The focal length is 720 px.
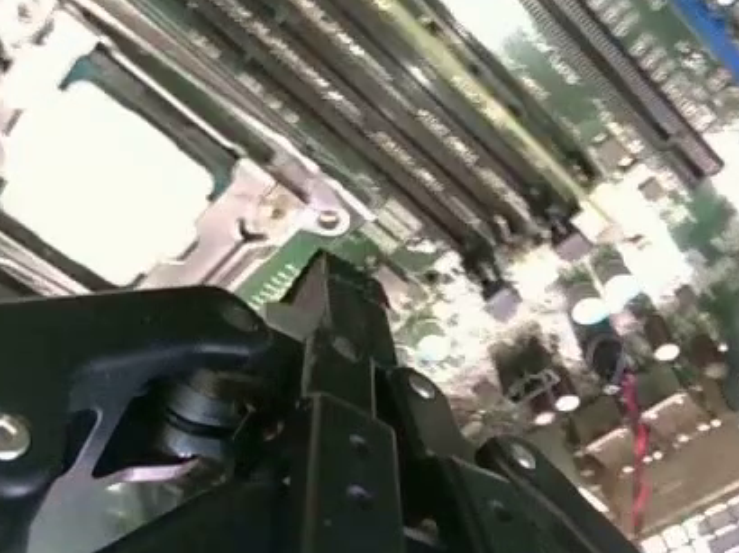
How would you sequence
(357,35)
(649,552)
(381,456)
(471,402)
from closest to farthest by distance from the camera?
1. (381,456)
2. (357,35)
3. (649,552)
4. (471,402)

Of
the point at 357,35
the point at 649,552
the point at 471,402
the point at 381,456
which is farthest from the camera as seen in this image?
the point at 471,402

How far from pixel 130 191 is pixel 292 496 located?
0.357 ft

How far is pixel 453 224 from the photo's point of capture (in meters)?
0.184

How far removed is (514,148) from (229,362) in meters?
0.096

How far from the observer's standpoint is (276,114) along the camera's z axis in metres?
0.166

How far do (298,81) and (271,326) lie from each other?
0.064 meters

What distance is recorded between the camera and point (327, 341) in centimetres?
12.5

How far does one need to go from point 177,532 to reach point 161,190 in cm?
11.1

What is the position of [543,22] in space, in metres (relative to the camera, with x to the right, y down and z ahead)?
(0.036, -0.053, 0.158)

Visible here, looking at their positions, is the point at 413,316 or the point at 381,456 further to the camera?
the point at 413,316

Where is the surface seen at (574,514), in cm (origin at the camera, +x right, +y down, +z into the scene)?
(3.1, 3.7, 11.1)

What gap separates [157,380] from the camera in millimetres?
103

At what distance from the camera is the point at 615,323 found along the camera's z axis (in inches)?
8.03

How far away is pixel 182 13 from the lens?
0.152 meters

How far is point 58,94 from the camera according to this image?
0.509 ft

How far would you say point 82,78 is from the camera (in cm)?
15.4

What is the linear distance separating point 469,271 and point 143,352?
10.9 cm

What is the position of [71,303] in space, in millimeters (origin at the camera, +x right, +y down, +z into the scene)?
(-41, 4, 94)

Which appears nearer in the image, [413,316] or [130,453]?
[130,453]

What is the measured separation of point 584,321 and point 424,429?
9.3 centimetres

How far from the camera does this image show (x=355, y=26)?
15.6 cm

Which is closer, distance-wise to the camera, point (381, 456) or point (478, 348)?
point (381, 456)
